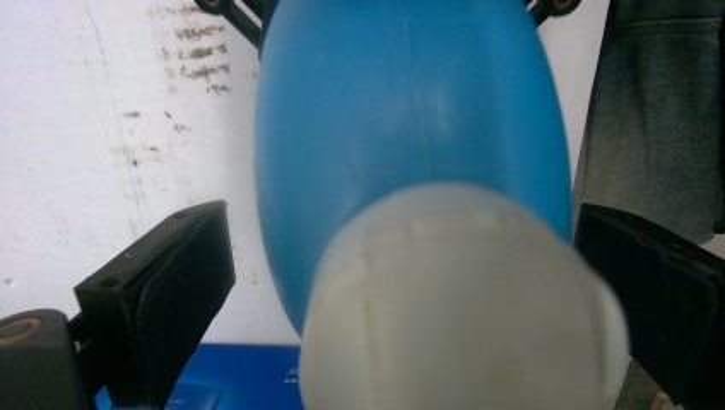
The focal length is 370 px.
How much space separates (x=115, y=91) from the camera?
0.232 meters

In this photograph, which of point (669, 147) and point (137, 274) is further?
point (669, 147)

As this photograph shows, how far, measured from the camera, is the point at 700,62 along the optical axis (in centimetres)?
30.4

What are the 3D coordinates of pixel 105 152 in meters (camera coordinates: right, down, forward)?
(-0.172, -0.035, 0.245)

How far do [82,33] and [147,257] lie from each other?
0.229 metres

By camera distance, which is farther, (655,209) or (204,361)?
(655,209)

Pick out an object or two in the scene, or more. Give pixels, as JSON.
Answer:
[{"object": "cap", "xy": [462, 308]}]

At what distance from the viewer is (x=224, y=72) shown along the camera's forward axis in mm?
227

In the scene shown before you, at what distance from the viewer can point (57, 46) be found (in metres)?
0.224

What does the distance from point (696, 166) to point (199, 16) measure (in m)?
0.421

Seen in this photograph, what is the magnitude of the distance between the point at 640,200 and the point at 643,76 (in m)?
0.113

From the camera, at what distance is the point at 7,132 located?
0.242 meters

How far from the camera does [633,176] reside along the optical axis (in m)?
0.344

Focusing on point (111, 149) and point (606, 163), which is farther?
point (606, 163)

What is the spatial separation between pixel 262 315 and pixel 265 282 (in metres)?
0.029

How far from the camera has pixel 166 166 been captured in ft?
0.812

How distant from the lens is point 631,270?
2.94 inches

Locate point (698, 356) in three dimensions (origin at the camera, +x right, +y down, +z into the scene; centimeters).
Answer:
(5.7, 2.6, 6.2)
